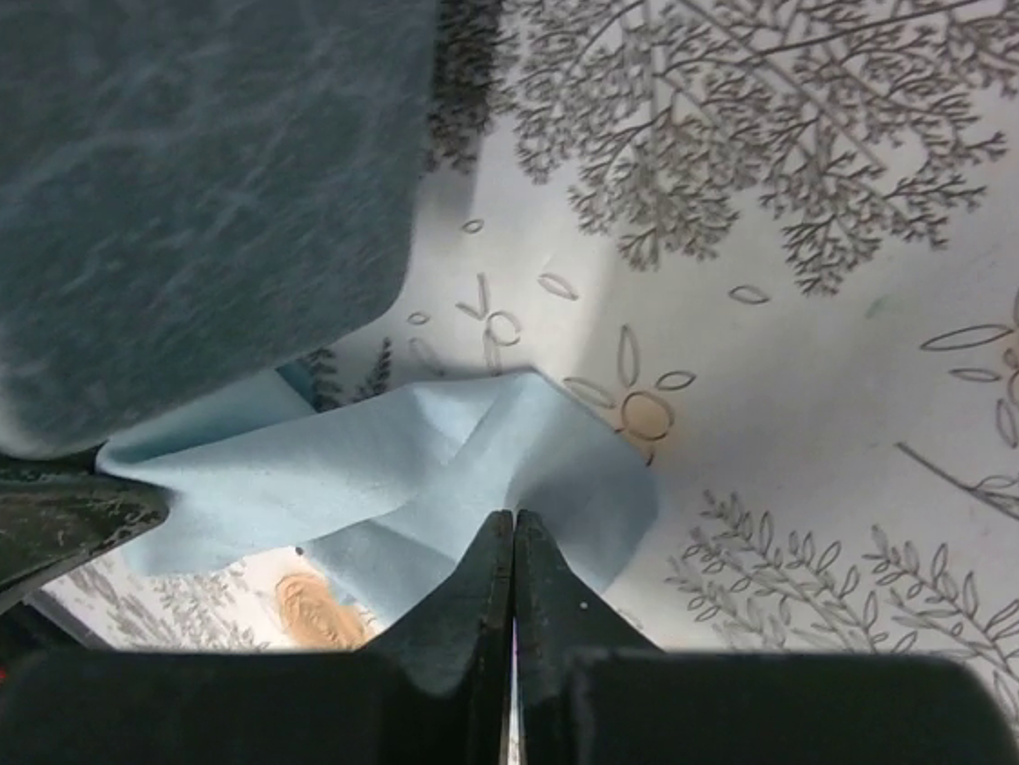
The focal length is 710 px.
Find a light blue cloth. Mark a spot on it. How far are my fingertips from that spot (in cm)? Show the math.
Where the fingertips would meet: at (511, 531), depth: about 14.9 cm
Light blue cloth: at (381, 484), depth: about 15.2 cm
Forward = object depth - fingertip depth = 15.2 - 14.9 = 0.3 cm
Right of the fingertips: about -2.8 cm
Down from the fingertips: about -1.0 cm
Distance = sqrt(forward^2 + right^2 + down^2) = sqrt(0.3^2 + (-2.8)^2 + (-1.0)^2) = 3.0 cm
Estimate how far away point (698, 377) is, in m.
0.119
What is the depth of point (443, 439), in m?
0.151
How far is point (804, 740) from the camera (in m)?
0.031
